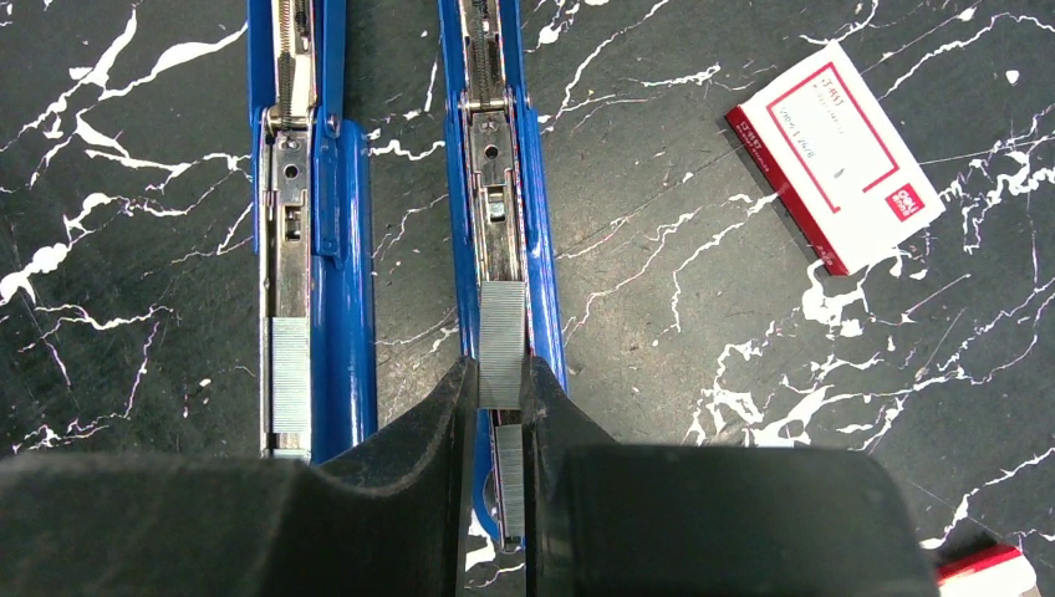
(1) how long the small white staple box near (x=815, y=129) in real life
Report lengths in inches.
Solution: Somewhere around 2.7 in.
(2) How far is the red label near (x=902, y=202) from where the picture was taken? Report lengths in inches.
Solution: About 7.0 in.
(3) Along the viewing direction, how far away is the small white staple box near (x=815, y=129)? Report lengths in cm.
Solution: Maybe 17.6 cm.
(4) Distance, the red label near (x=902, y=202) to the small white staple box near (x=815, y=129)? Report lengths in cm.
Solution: It's about 3.8 cm.
